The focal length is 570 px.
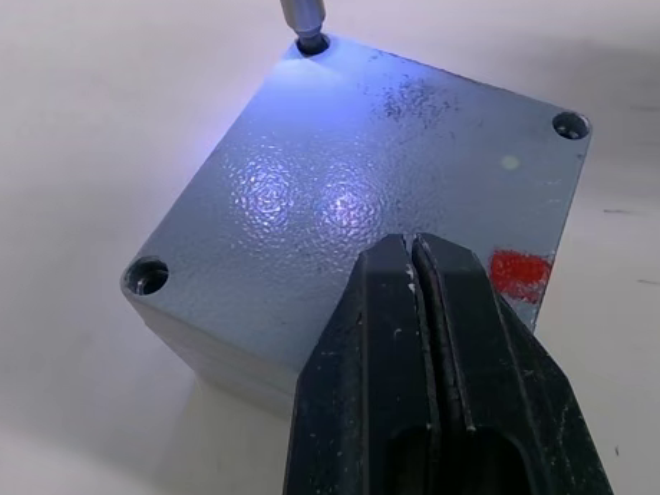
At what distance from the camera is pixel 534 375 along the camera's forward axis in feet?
0.212

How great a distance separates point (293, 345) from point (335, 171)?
0.037 m

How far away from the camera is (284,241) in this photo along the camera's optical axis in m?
0.107

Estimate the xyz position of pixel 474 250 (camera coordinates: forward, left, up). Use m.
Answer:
(0.104, -0.027, 0.000)

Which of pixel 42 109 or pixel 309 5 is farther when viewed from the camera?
pixel 42 109

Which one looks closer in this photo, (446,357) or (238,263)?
(446,357)

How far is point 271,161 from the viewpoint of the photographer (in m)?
0.116

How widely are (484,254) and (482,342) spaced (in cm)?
4.0

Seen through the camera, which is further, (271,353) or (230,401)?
(230,401)

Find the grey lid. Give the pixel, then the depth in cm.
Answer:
(356, 174), 11.4 cm

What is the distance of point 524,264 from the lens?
0.102m

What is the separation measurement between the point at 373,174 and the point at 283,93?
0.095 feet

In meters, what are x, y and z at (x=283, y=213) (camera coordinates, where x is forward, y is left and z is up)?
(0.110, 0.009, 0.007)

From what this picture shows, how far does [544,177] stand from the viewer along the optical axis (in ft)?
0.367

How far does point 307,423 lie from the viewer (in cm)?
6.4

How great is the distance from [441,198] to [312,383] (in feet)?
0.181

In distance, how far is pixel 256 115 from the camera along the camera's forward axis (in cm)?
12.1

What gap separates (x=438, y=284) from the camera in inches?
3.05
